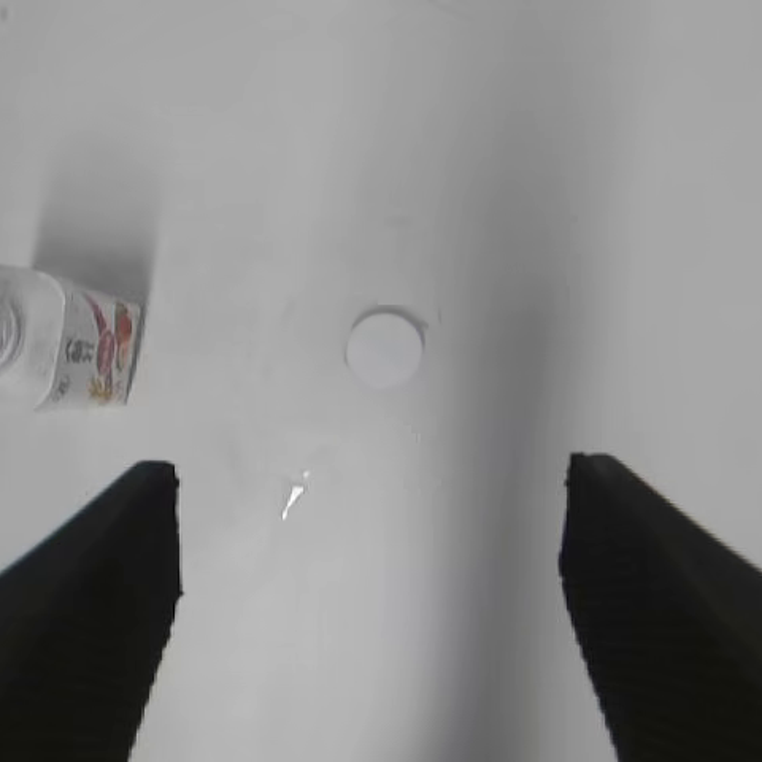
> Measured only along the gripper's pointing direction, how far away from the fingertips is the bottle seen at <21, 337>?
176mm
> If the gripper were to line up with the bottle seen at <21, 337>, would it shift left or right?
left
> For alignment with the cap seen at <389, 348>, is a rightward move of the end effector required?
yes
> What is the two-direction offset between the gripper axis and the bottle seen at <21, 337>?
left by 130mm, down by 44mm
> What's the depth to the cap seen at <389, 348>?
399mm
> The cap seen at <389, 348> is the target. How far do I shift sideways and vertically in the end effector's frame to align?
right by 13mm, down by 90mm
